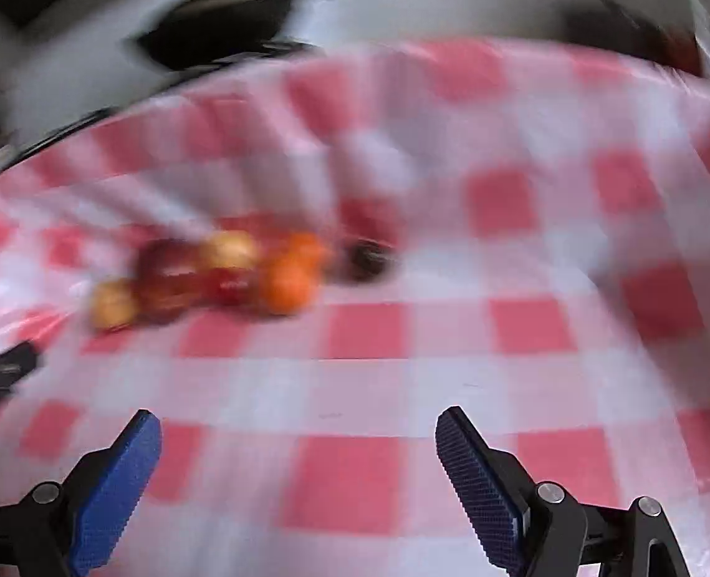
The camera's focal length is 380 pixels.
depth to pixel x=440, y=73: 24 cm
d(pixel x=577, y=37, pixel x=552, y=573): 98 cm
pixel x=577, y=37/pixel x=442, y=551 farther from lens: pixel x=577, y=37
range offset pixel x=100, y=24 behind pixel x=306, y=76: 40 cm
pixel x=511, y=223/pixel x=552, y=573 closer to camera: pixel x=552, y=573
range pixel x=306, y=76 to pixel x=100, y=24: 89 cm
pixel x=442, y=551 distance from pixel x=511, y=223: 24 cm
